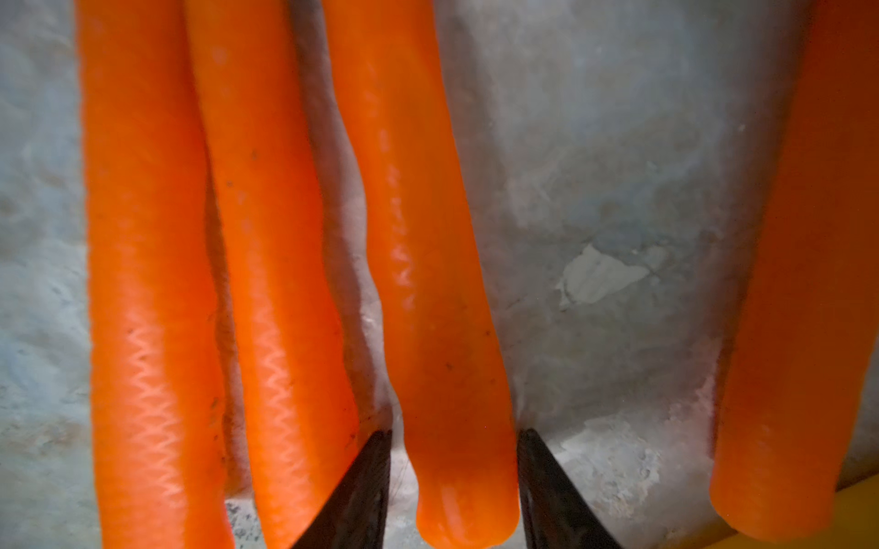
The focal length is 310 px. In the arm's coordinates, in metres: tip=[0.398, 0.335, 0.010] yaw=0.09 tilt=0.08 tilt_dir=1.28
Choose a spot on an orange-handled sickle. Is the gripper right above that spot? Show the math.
Orange-handled sickle: at (810, 313)
Going straight down, the gripper lands at: (449, 447)
Gap right in the image: about 0.077 m
Gap up in the image: about 0.050 m
Image right, in the arm's axes = (cos(yaw), sin(yaw)) = (cos(0.09), sin(0.09)) = (0.996, 0.090)
Image up, in the arm's axes = (-sin(yaw), cos(yaw)) = (-0.090, 0.996)
Move = gap right * image right + gap up * image up = 0.077 * (0.996, 0.090) + 0.050 * (-0.090, 0.996) = (0.072, 0.057) m
Goal = tip + move = (0.398, 0.335) + (0.072, 0.057) = (0.470, 0.392) m
Length of the move = sqrt(0.072^2 + 0.057^2) = 0.092 m
Lined up (within 0.02 m)? 0.092 >= 0.02, so no
